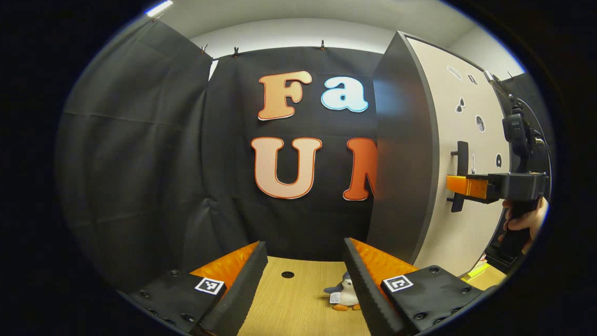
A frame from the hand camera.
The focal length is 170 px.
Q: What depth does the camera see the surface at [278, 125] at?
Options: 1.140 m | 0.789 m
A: 0.789 m
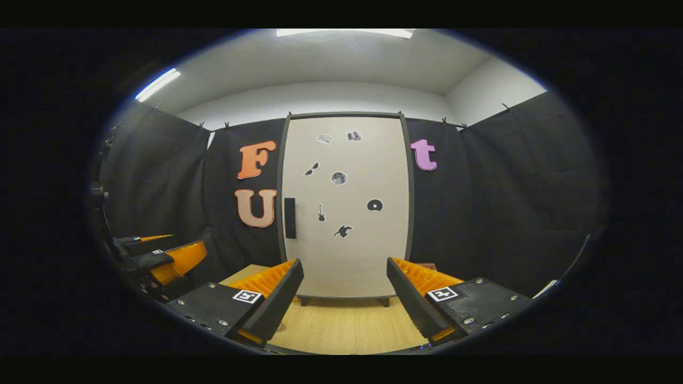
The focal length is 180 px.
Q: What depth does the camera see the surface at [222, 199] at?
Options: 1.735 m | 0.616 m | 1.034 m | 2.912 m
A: 1.034 m
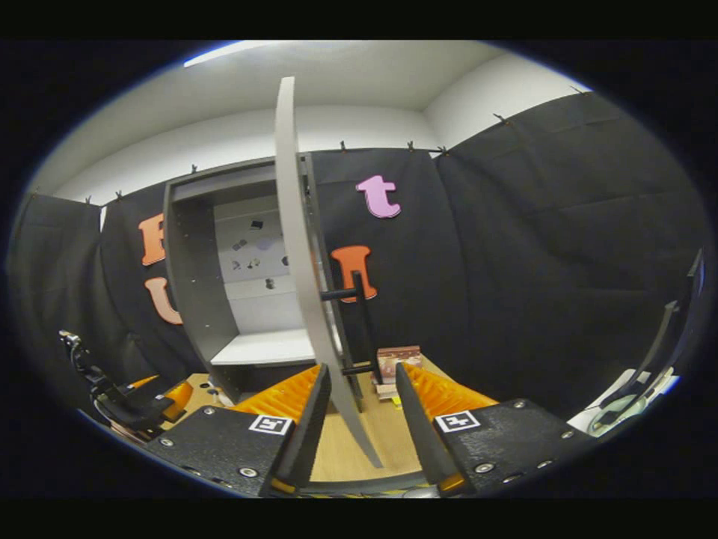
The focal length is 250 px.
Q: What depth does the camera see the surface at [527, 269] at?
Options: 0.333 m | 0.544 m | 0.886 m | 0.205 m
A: 0.886 m
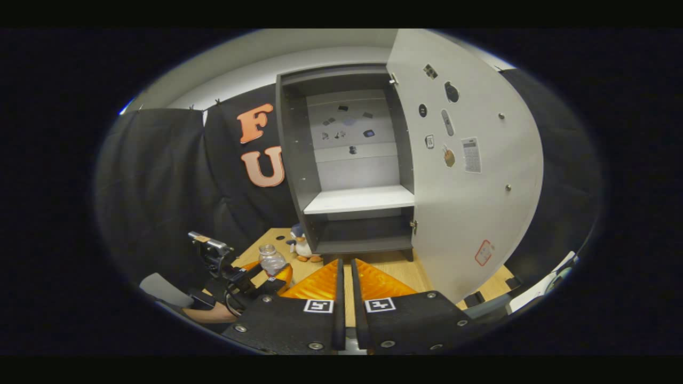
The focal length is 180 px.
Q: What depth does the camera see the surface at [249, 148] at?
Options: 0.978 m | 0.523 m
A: 0.978 m
